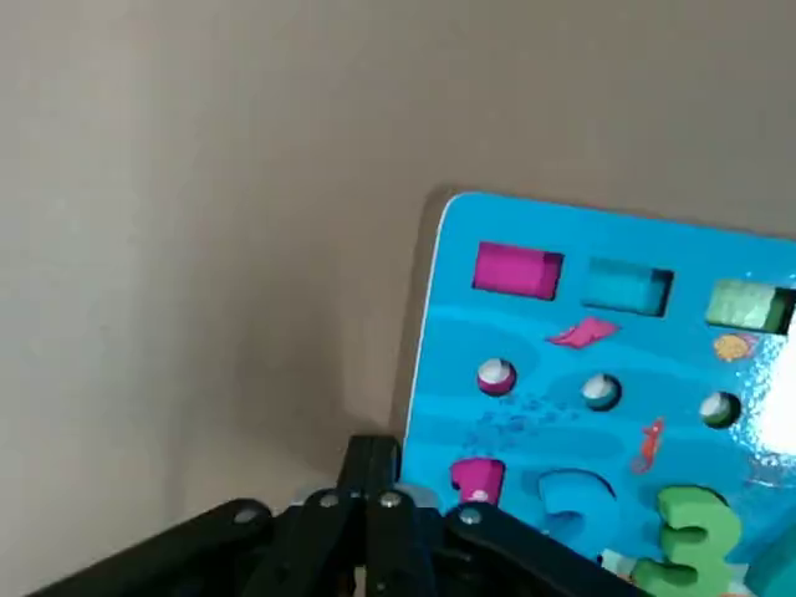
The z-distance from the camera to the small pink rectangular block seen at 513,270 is 14 cm.
